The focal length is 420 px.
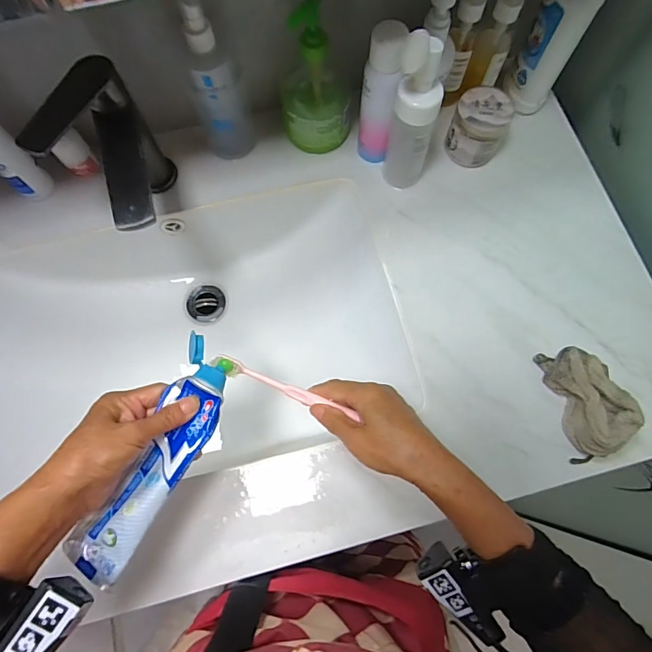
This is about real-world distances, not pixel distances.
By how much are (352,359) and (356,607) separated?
0.268m

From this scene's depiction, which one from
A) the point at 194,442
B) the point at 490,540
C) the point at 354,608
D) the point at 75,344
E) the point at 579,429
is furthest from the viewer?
the point at 75,344

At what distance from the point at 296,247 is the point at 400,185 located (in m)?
0.163

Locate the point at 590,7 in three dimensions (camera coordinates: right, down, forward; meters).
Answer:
(0.276, -0.332, 0.441)

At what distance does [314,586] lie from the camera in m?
0.412

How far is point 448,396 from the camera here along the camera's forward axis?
459 mm

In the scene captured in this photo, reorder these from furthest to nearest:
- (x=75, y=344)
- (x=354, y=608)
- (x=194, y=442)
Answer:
(x=75, y=344) > (x=354, y=608) > (x=194, y=442)

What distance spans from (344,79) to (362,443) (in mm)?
422

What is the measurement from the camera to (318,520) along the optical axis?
0.427 m

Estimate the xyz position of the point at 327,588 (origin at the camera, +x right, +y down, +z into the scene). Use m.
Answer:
(0.001, 0.254, 0.410)

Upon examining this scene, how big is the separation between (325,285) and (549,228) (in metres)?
0.286

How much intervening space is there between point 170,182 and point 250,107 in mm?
137

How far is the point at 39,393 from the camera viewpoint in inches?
20.30

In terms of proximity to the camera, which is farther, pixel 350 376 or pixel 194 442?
pixel 350 376

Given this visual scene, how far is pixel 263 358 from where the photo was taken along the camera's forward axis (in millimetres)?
641

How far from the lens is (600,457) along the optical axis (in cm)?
43.6

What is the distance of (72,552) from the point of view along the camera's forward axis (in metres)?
0.340

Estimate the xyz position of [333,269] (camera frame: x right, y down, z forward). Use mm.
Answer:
(10, -75, 561)

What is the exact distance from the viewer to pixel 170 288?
622 millimetres

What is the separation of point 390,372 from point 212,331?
294 mm

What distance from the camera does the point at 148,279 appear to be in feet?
1.991

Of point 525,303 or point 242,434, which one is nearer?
point 525,303

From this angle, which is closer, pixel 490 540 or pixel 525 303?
pixel 490 540
